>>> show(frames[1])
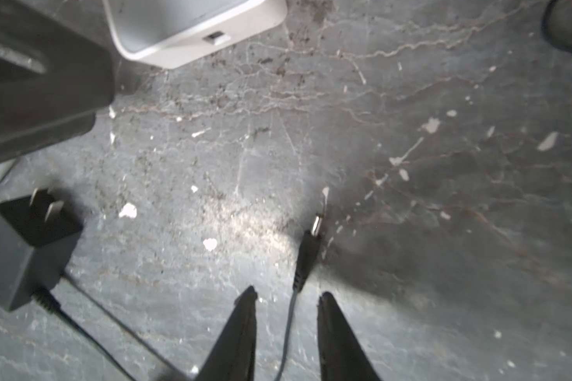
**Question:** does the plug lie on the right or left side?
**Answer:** Left.

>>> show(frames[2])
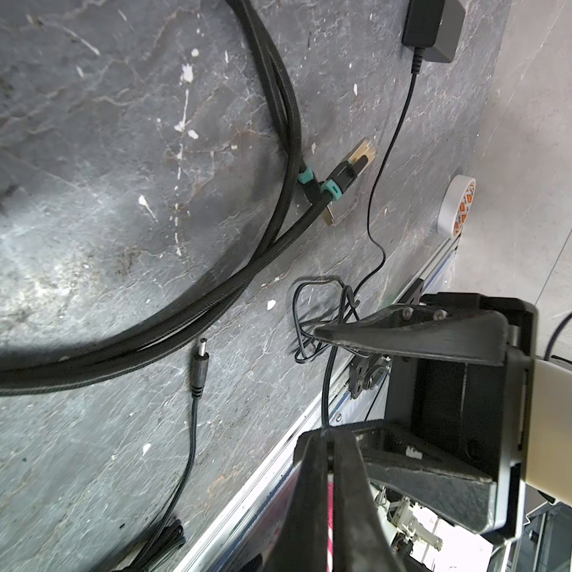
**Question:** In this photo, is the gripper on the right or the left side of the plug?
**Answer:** Left.

